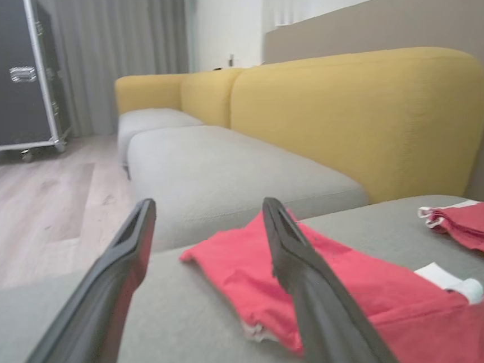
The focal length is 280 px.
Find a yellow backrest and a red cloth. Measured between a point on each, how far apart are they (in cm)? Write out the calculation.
Yellow backrest: at (378, 113), depth ≈ 71.3 cm
Red cloth: at (447, 336), depth ≈ 19.7 cm
Difference across the image ≈ 40.6 cm
Depth difference = 71.3 − 19.7 = 51.6 cm
Straight-line distance = √(difference across the image² + depth difference²) = √(40.6² + 51.6²) = 65.7 cm
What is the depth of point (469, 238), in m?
0.35
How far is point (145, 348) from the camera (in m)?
0.24
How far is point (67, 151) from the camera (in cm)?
254.0
